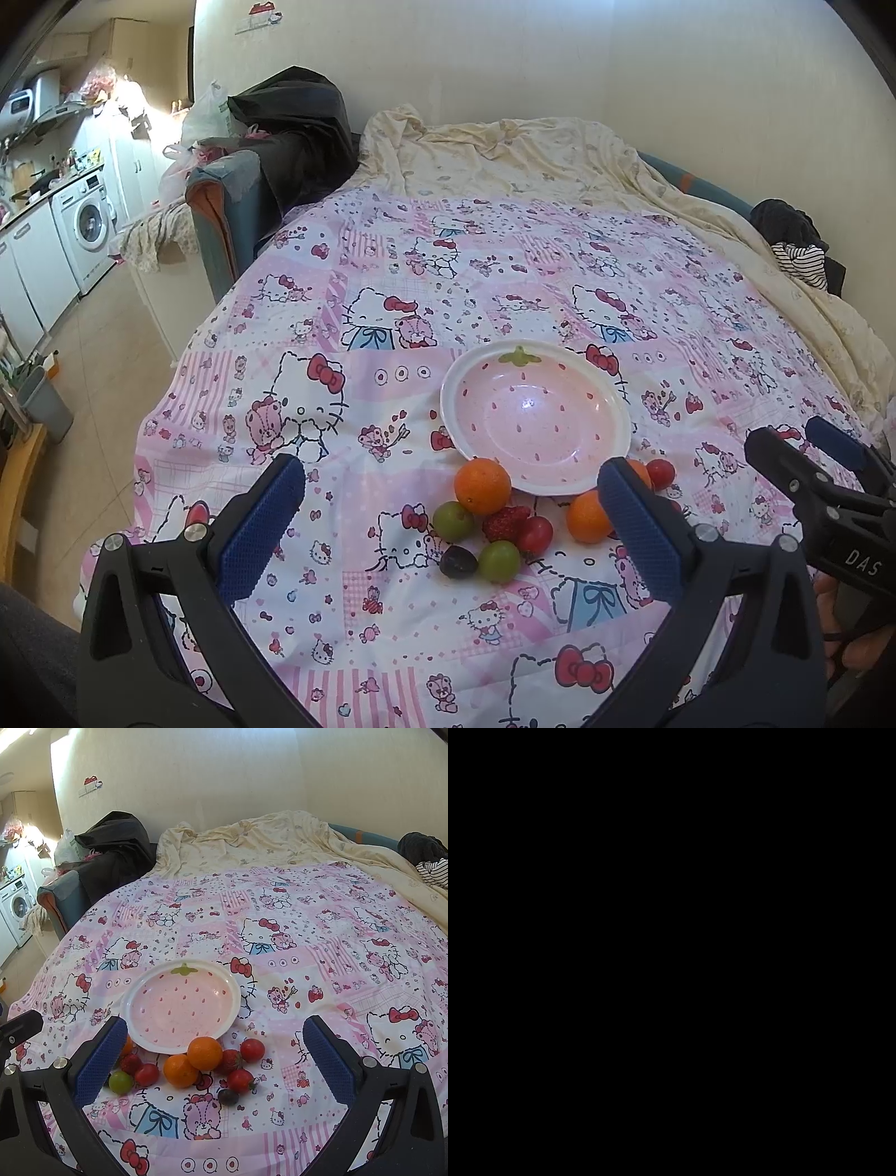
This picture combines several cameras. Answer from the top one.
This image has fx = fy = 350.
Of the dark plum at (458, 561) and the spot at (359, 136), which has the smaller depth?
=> the dark plum at (458, 561)
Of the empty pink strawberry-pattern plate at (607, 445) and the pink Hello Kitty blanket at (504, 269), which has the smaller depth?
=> the empty pink strawberry-pattern plate
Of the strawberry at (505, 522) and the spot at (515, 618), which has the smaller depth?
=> the spot at (515, 618)
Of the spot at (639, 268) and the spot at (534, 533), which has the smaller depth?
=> the spot at (534, 533)
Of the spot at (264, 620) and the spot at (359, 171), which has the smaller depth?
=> the spot at (264, 620)
